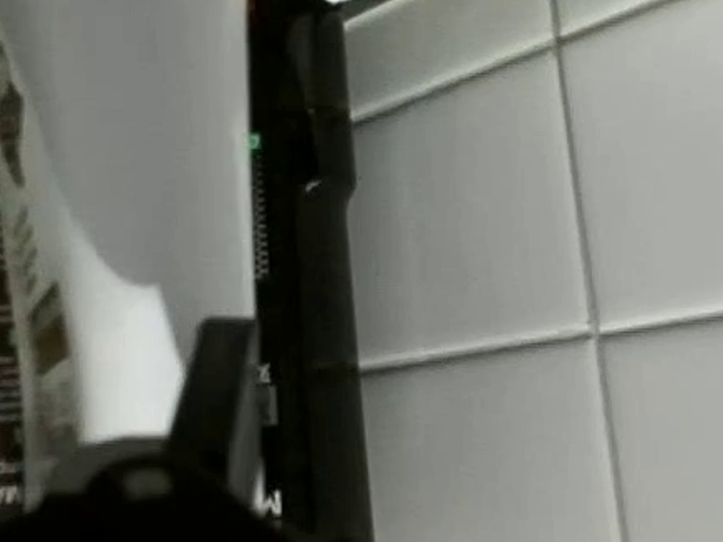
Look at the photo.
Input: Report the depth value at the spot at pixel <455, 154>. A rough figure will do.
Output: 32 cm
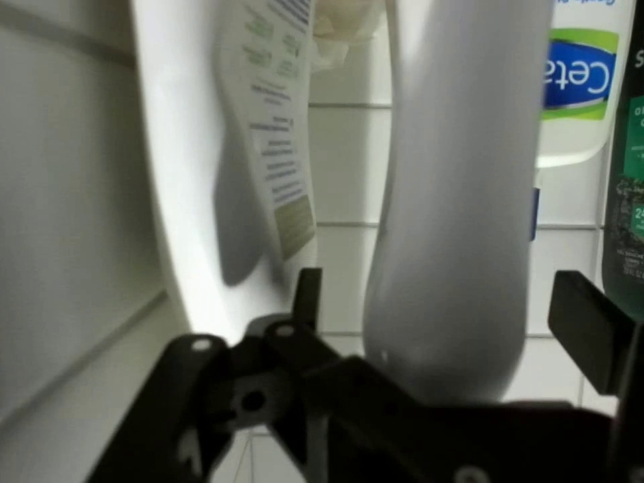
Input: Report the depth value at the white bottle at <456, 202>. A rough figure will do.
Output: 11 cm
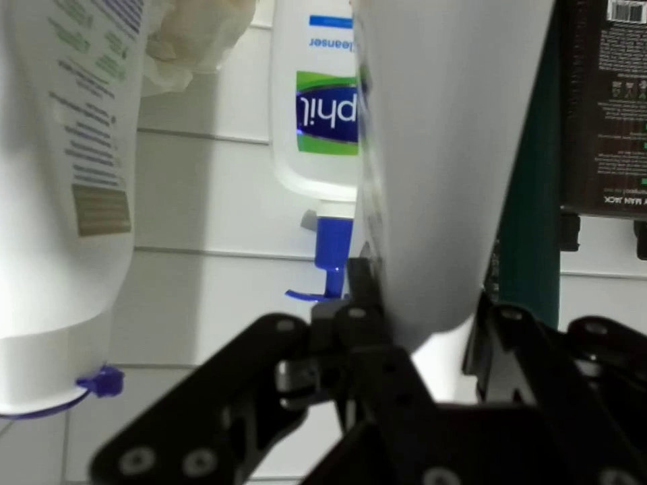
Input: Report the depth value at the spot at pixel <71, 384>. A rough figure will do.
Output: 16 cm
